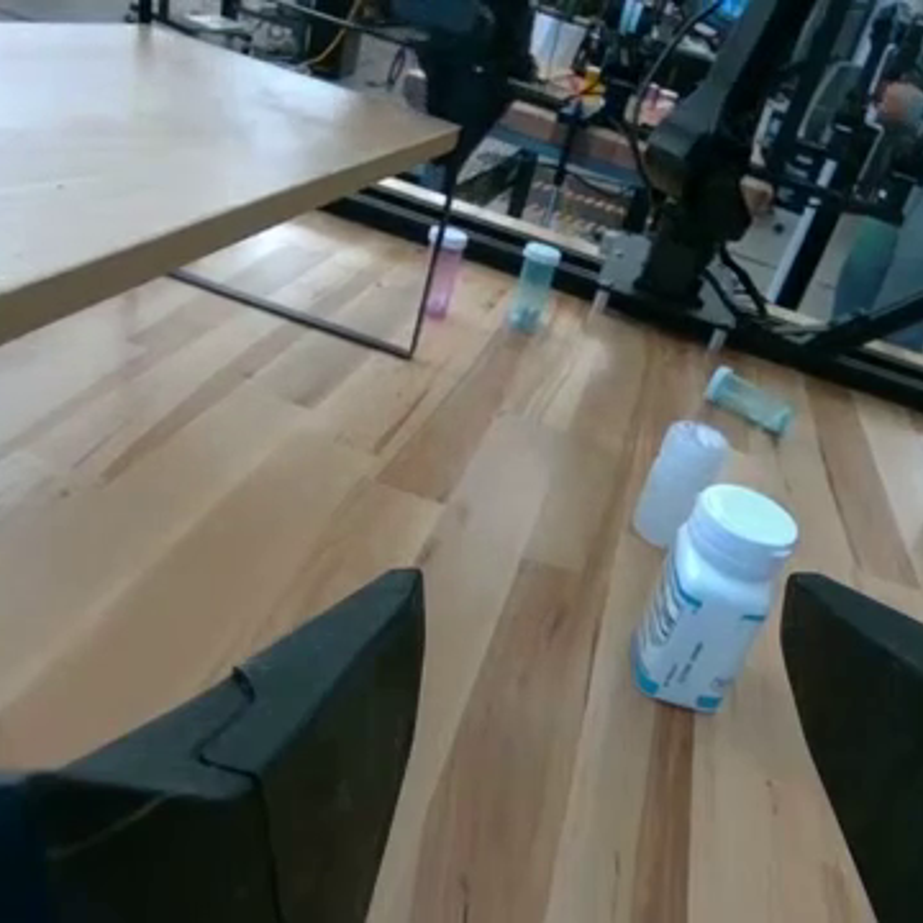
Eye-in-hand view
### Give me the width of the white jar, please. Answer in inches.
around 1.6 in

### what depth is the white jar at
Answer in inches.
around 12.1 in

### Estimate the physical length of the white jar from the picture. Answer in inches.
around 3.6 in

